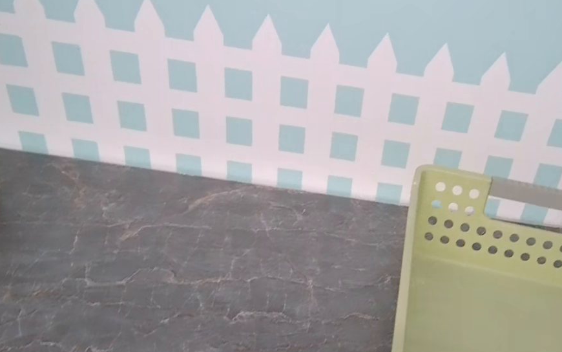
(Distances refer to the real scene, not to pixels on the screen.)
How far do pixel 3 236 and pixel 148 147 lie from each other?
0.181 meters

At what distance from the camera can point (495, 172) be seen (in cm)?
46.8

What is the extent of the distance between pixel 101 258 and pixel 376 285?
0.225 metres

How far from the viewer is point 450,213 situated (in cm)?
36.0

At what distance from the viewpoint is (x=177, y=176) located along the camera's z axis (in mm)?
495

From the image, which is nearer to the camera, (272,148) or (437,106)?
(437,106)

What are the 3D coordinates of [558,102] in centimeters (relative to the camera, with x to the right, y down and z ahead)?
(29.3, -7.4, 42.4)

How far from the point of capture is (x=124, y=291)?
34.5 centimetres

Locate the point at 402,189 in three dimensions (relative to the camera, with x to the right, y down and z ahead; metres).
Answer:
(0.146, 0.015, 0.501)

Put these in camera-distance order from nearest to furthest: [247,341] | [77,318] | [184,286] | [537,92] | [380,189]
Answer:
[247,341]
[77,318]
[184,286]
[537,92]
[380,189]

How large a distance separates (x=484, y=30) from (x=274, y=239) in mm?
280

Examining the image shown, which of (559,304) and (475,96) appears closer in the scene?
(559,304)

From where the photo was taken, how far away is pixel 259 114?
1.647 feet

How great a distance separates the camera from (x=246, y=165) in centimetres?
53.1

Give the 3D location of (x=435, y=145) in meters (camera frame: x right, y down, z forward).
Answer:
(0.175, -0.032, 0.472)

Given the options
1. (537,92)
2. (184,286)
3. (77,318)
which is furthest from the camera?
(537,92)

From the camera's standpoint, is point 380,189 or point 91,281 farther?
point 380,189

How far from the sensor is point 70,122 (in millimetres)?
555

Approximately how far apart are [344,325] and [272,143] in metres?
0.248

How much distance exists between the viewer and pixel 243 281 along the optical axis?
35.6 cm

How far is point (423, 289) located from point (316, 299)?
0.091 meters

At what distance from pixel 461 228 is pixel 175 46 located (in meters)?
0.337

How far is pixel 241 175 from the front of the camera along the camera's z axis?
53.7cm
